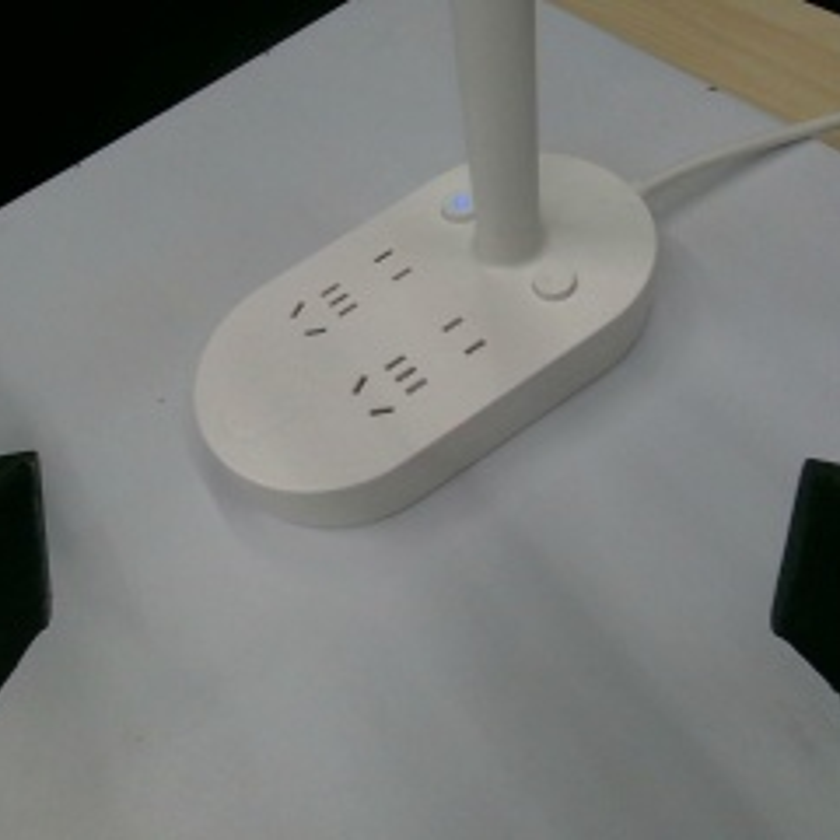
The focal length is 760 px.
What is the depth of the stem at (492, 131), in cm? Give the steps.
True size ~ 2.1 cm
Endpoints: (467, 133), (537, 130)
Size in the image = sqrt((537 - 467)**2 + (133 - 130)**2) = 70 px
Depth = focal length * true size / size in the image = 760 * 2.1 / 70 = 22.8 cm
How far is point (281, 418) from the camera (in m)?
0.260
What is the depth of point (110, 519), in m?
0.293
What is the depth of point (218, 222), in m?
0.365
